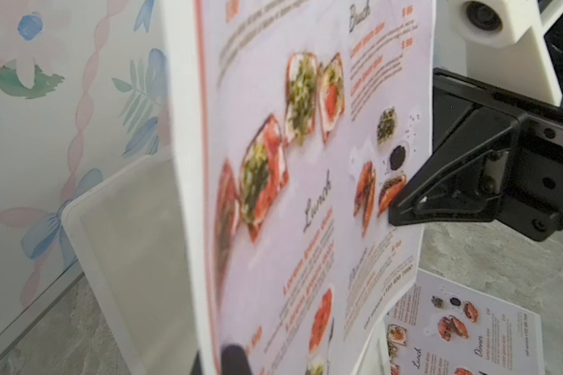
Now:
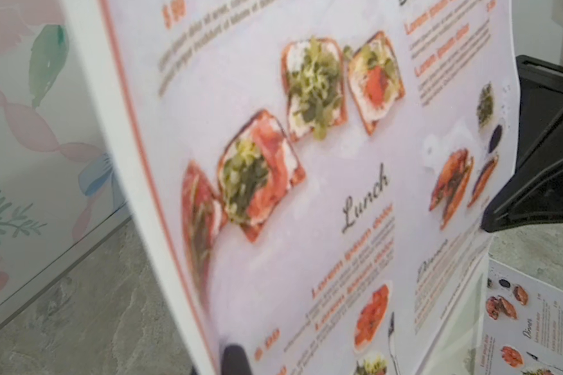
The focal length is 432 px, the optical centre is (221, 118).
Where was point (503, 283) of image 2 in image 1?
[454, 301]
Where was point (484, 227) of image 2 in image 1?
moved
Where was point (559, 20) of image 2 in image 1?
moved
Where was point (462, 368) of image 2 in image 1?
out of view
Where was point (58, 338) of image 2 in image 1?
out of view
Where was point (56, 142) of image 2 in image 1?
out of view
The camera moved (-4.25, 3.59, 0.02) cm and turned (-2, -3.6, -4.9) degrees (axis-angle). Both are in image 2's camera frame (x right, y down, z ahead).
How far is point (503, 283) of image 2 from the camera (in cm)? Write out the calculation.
Same point in image 1: (454, 301)
Lens distortion: small, but non-square pixels can throw off triangulation
Depth by eye ~ 57.1 cm
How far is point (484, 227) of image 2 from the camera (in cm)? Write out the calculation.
Same point in image 1: it moved, so can't triangulate
Depth by eye ~ 21.5 cm
